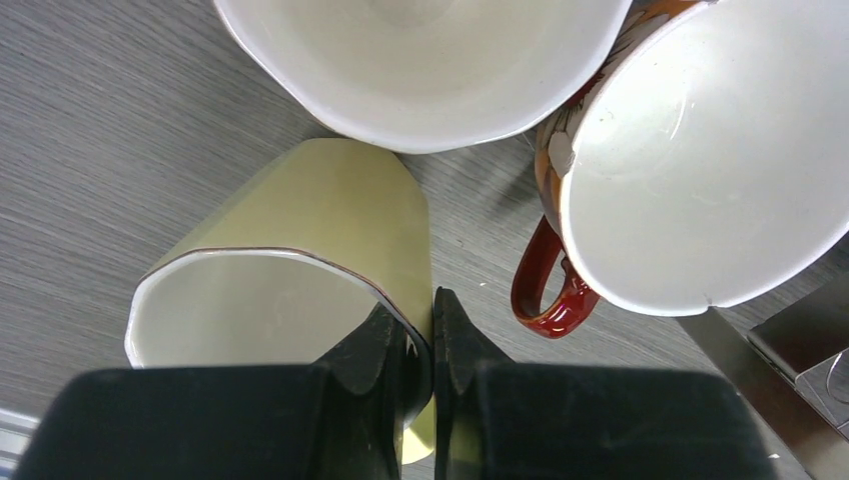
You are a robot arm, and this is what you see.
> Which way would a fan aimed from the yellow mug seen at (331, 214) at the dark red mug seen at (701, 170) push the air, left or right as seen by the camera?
Right
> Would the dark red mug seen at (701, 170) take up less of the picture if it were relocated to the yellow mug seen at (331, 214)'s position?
No
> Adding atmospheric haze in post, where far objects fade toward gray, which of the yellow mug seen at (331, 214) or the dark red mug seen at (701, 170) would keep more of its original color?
The yellow mug
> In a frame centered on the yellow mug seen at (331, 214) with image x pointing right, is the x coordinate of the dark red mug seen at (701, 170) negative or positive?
Positive
